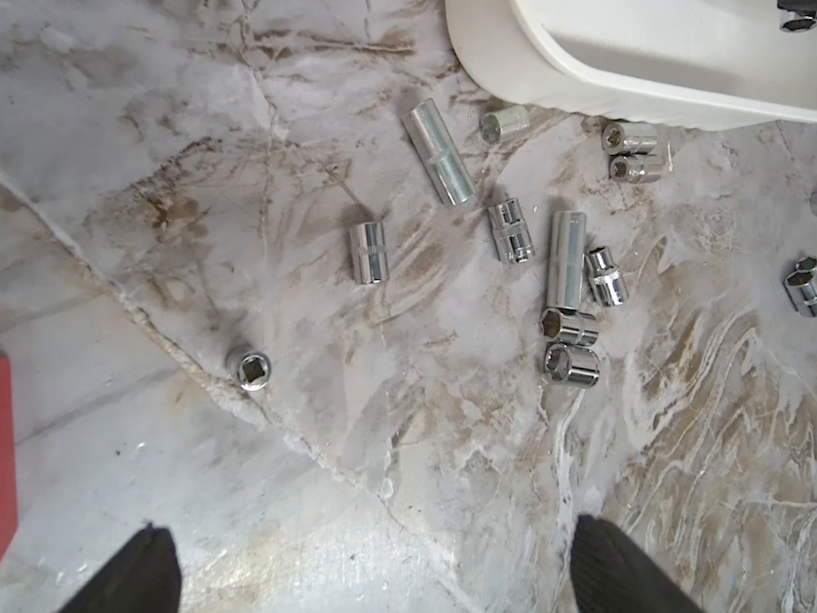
Is the gripper to the left or right of the dozen loose sockets in the image?
left
Does pushing the gripper 100mm ahead make its fingertips overshoot the dozen loose sockets?
no
